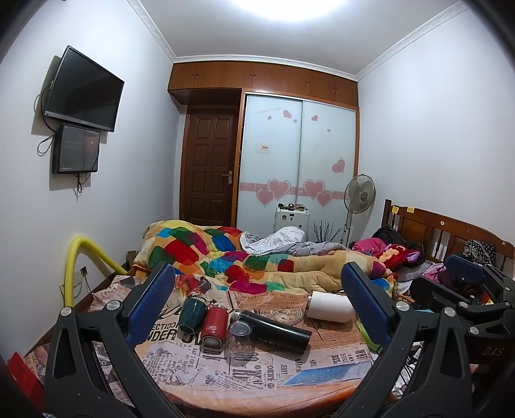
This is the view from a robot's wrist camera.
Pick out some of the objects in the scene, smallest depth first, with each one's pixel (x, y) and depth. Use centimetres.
1. clear glass jar: [238, 342], 35.6 cm
2. black thermos bottle: [286, 337], 38.5 cm
3. red tumbler: [213, 330], 38.9 cm
4. dark green tumbler: [194, 310], 44.8 cm
5. white cylindrical bottle: [329, 307], 47.5 cm
6. colorful patchwork blanket: [216, 253], 111.2 cm
7. electric standing fan: [360, 193], 185.8 cm
8. brown wooden door: [183, 75], 204.4 cm
9. brown wooden door: [209, 74], 206.4 cm
10. brown wooden door: [237, 74], 208.2 cm
11. brown wooden door: [266, 76], 210.0 cm
12. brown wooden door: [295, 80], 212.0 cm
13. brown wooden door: [322, 85], 213.9 cm
14. brown wooden door: [346, 92], 216.7 cm
15. white sliding wardrobe: [294, 150], 230.6 cm
16. brown wooden door: [208, 159], 287.2 cm

